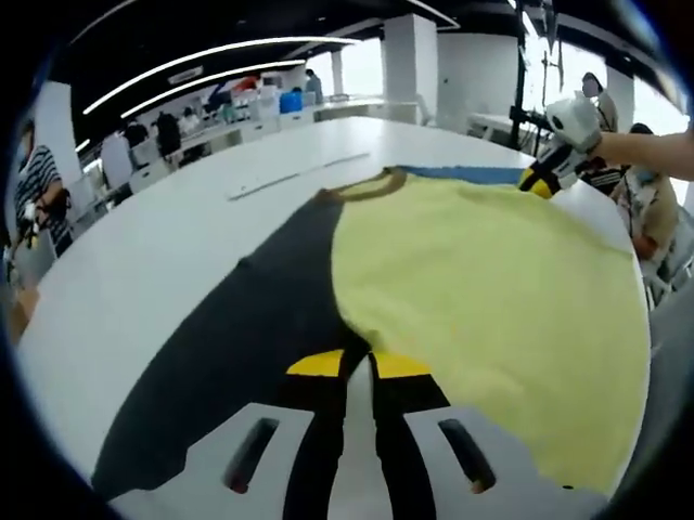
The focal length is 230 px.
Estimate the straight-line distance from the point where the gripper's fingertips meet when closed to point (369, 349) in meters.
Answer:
0.01

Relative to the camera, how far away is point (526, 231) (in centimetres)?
20.7

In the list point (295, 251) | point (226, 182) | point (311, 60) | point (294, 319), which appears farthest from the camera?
point (311, 60)

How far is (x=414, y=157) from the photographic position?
0.42m

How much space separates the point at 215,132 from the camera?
6.290 feet

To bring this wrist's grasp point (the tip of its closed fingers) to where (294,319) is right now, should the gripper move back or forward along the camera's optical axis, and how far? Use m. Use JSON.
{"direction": "forward", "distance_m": 0.026}

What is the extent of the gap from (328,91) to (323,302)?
19.742 feet

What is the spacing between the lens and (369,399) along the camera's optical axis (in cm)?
10.9

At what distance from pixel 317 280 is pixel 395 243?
0.08 meters

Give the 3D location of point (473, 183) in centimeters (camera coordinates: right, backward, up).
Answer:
(17.2, -29.6, 10.5)

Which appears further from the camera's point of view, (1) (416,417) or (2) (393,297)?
(2) (393,297)

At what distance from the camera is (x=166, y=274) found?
196mm

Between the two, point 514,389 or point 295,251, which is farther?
point 295,251

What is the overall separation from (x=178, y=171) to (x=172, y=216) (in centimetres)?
48.3

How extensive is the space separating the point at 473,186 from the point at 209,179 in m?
0.54

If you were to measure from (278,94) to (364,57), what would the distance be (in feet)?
11.06

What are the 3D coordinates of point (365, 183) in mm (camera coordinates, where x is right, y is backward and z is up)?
(13, -312, 100)

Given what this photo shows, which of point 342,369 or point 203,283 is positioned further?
point 203,283

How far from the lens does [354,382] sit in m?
0.12

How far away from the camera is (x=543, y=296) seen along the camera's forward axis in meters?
0.14

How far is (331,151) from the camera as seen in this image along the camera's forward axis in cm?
48.0

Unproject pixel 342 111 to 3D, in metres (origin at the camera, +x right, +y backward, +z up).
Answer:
(-0.170, -2.331, 1.704)

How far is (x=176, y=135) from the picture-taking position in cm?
136.1

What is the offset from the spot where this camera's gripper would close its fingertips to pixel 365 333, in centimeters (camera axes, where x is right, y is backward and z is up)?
(0.8, -1.2, 0.2)

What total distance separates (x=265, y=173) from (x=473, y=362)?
436 mm

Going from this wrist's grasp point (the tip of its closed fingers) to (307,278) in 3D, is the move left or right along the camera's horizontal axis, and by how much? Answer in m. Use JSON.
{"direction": "left", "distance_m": 0.037}

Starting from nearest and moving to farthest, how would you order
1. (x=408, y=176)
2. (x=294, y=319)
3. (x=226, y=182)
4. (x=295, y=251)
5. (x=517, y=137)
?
(x=294, y=319) → (x=295, y=251) → (x=408, y=176) → (x=226, y=182) → (x=517, y=137)
